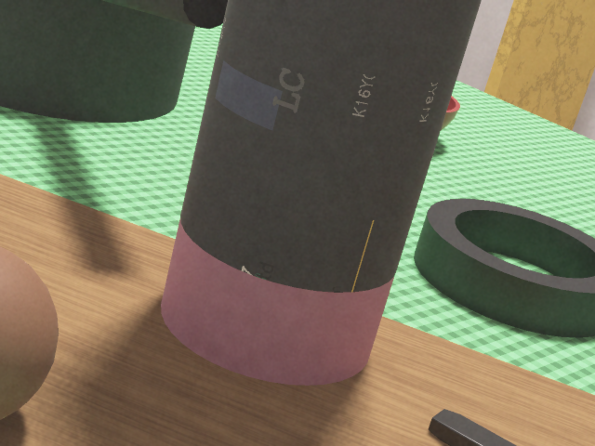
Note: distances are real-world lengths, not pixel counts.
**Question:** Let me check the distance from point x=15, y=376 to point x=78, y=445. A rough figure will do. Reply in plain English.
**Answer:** Estimated: 4 cm.

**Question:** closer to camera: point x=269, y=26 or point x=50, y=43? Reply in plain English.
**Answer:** It looks like point x=269, y=26 is nearer.

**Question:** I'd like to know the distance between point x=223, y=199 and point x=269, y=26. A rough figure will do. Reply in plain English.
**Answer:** The distance is about 6 cm.

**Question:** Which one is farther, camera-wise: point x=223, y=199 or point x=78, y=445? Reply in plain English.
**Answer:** Point x=223, y=199 is the farther one.

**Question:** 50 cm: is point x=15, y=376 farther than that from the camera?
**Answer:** No

